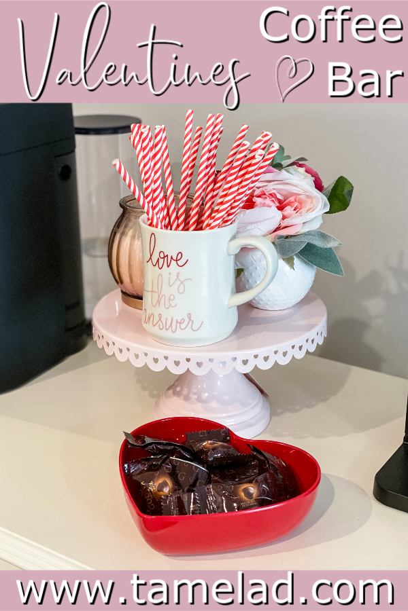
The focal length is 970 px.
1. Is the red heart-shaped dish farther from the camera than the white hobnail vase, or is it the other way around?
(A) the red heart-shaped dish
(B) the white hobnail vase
B
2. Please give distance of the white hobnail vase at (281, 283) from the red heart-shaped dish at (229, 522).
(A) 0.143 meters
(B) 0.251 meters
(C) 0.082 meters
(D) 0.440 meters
B
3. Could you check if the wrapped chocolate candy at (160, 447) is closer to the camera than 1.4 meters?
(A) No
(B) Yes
B
